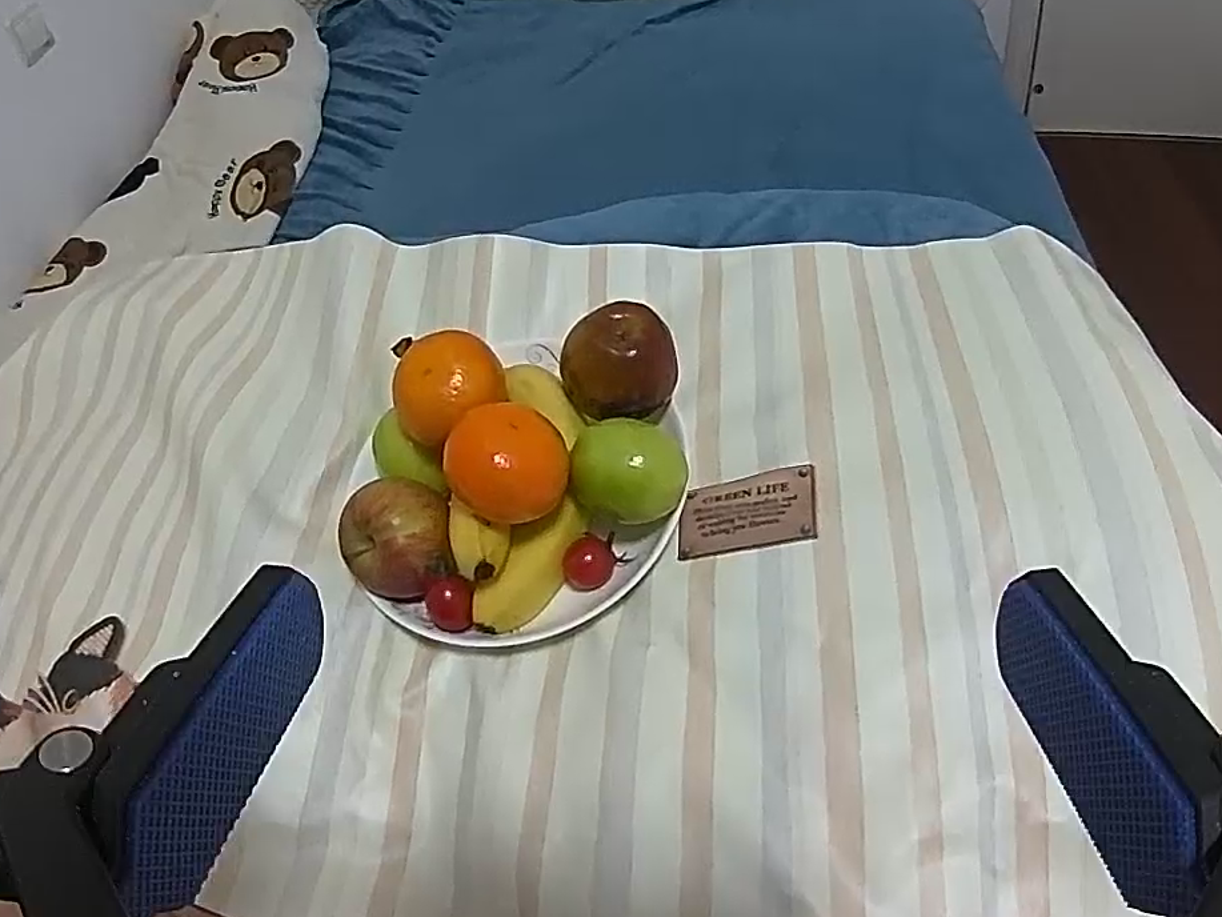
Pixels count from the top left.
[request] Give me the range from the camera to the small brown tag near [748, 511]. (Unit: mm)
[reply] 413
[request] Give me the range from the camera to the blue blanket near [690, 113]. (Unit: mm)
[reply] 1231
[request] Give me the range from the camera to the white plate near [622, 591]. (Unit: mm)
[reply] 390
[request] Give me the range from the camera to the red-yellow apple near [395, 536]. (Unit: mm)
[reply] 393
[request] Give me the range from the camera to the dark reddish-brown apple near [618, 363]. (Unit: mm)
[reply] 427
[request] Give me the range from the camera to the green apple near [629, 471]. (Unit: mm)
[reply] 395
